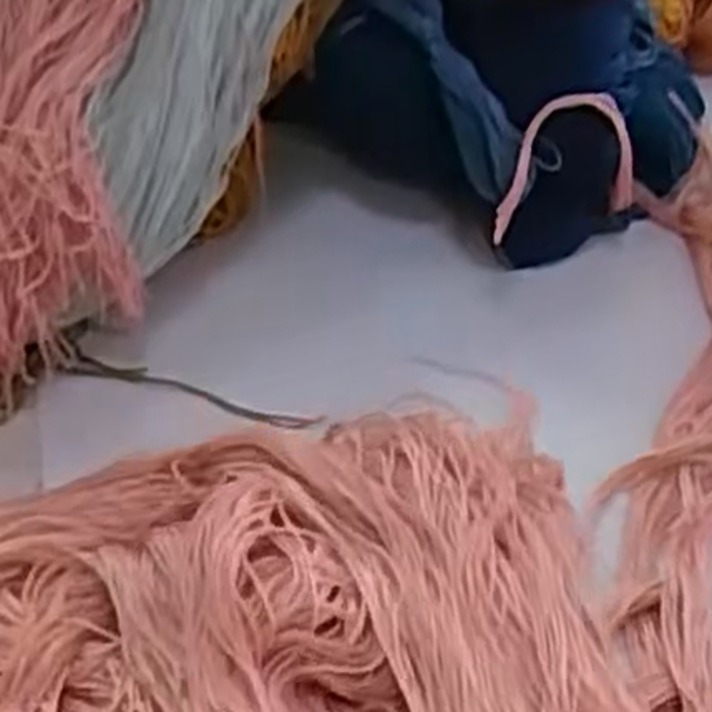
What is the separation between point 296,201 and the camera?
23.15 inches

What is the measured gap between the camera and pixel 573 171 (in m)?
0.533

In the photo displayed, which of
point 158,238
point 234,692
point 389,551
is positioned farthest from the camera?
point 158,238

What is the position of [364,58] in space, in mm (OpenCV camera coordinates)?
(4, -136, 556)

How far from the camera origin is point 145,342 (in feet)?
1.726

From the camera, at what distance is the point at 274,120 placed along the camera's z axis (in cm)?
58.6

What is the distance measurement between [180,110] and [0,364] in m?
0.121

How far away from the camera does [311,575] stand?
37.5 cm

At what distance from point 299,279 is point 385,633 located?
0.717 ft

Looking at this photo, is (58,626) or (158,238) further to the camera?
(158,238)

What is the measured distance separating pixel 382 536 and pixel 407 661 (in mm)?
45

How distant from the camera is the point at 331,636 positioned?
372mm

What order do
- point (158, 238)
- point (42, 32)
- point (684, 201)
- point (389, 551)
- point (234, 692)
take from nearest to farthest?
point (234, 692) < point (389, 551) < point (42, 32) < point (158, 238) < point (684, 201)

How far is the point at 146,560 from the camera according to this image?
40.0 centimetres

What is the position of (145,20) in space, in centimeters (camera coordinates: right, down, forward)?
(-8.2, -13.1, 47.7)

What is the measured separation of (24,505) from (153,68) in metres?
0.172

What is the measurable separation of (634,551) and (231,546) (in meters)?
0.150

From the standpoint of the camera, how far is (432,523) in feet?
1.363

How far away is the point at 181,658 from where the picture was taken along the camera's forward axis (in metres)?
0.376

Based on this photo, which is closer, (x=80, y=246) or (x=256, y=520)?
(x=256, y=520)

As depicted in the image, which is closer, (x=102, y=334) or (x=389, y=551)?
(x=389, y=551)

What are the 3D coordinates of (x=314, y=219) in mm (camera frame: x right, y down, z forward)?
(-20, -65, 582)

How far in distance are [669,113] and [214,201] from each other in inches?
8.65
